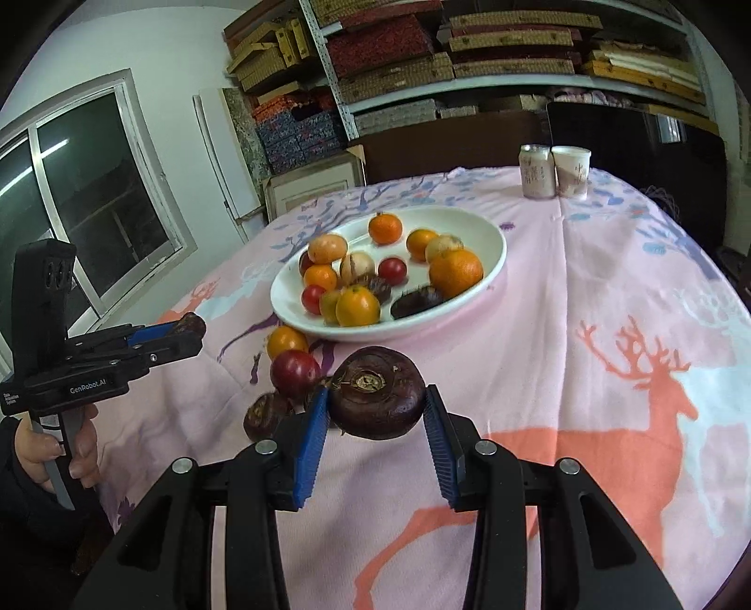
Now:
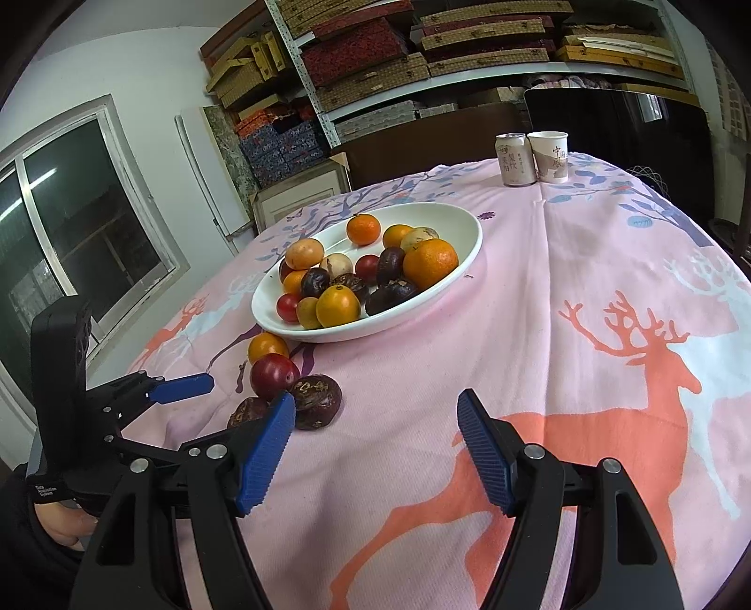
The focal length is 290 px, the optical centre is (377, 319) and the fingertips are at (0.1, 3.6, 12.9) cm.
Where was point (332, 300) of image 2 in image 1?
[352, 298]
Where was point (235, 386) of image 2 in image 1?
[249, 377]
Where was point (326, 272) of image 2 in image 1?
[349, 269]
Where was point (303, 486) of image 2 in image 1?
[325, 483]
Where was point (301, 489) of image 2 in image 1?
[322, 486]
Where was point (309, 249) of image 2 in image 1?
[332, 244]
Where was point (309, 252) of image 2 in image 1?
[332, 247]
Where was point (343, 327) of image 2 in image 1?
[365, 328]
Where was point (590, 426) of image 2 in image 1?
[598, 442]
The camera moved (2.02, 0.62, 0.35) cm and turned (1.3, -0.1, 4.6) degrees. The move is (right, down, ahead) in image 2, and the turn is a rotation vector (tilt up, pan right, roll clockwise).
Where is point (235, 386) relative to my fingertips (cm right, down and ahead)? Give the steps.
In image 1: (249, 377)
Lens distortion: too large to triangulate
Depth ~ 24.9 cm
Right of the camera ~ -13.6 cm
Down from the camera ~ 6.4 cm
Offset = (right, down, depth) - fingertips = (-13.6, 6.4, 24.9) - (0.1, 3.6, 12.9) = (-13.7, 2.8, 12.0) cm
Between the fingers? no
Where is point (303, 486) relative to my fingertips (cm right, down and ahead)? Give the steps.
In image 1: (325, 483)
Lens distortion: too large to triangulate
Depth ~ 14.6 cm
Right of the camera ~ -4.3 cm
Down from the camera ~ 9.8 cm
Offset = (right, down, depth) - fingertips = (-4.3, 9.8, 14.6) - (0.1, 3.6, 12.9) = (-4.4, 6.2, 1.7) cm
Between the fingers? no
